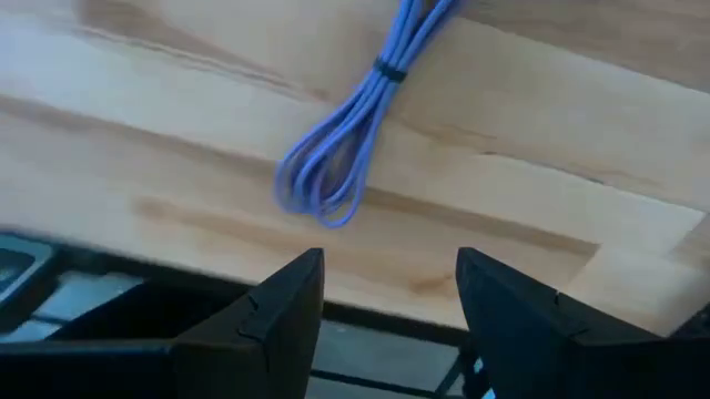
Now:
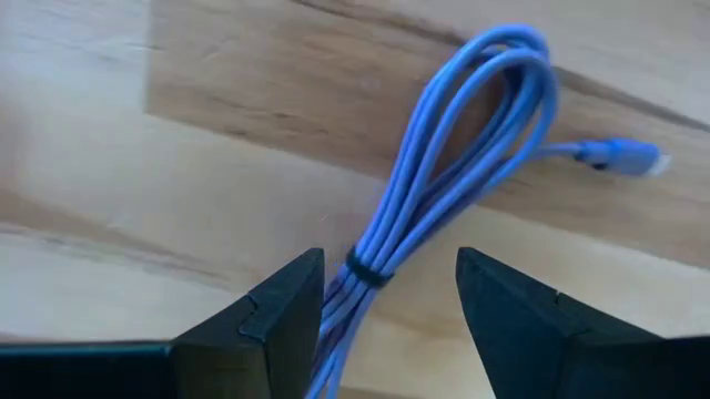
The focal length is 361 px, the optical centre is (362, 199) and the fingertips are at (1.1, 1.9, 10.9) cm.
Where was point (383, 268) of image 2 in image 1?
[399, 62]
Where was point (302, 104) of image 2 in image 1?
out of view
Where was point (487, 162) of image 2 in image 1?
out of view
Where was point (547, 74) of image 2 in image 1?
out of view
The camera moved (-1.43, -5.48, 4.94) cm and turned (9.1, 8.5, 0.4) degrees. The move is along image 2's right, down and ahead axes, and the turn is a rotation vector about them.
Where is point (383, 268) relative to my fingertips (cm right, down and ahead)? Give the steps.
Same point in image 1: (399, 62)
Lens distortion: small
Corrected for the turn = (399, 62) rotated by (-9.1, -8.5, -0.4) degrees = (344, 125)
Parallax in y = 125 − 268 = -143 px
Pixels from centre = 125 − 199 = -74 px
Depth = (focal length × move down − pixels from centre × move ahead) / parallax = (361 × (-5.48) − (-74) × 4.94) / (-143) = (-1978.28 − (-365.56)) / (-143) = -1612.72 / (-143) = 11.3 cm
Right of the camera = (x − centre x) × depth / focal length = (383 − 362) × 11.3 / 361 = 0.7 cm
Down from the camera = (y − centre y) × depth / focal length = (268 − 199) × 11.3 / 361 = 2.2 cm
Offset = (right, down, depth) − fingertips = (0.7, 2.2, 11.3) − (1.1, 1.9, 10.9) = (-0.4, 0.3, 0.4) cm
Between the fingers? yes
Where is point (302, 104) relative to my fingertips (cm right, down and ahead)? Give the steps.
Same point in image 1: out of view, so can't triangulate
Depth by eye ≈ 10.2 cm
Right of the camera = (x − centre x) × depth / focal length = (302 − 362) × 10.2 / 361 = -1.7 cm
Down from the camera = (y − centre y) × depth / focal length = (104 − 199) × 10.2 / 361 = -2.7 cm
Offset = (right, down, depth) − fingertips = (-1.7, -2.7, 10.2) − (1.1, 1.9, 10.9) = (-2.8, -4.6, -0.7) cm
Between the fingers? no
